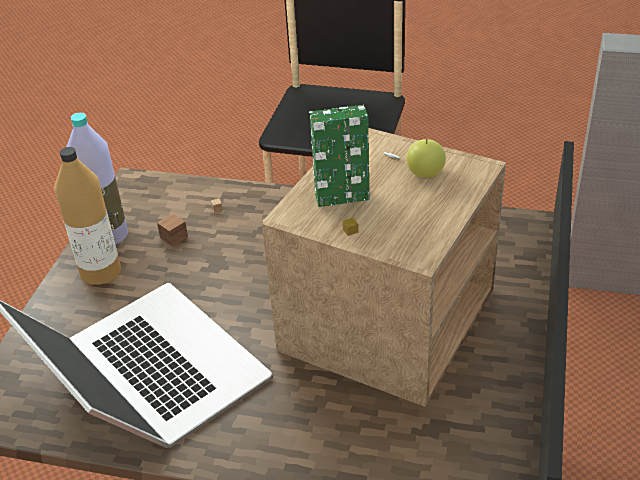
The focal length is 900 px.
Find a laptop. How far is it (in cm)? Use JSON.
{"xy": [148, 365], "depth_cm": 170.1}
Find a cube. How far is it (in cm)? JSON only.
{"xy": [172, 229], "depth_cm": 196.3}
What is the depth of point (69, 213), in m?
1.784
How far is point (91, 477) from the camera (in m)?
2.581
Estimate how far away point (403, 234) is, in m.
1.490
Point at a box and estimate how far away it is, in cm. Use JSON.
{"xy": [340, 155], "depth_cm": 149.6}
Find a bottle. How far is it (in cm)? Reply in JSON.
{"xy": [86, 220], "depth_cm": 179.5}
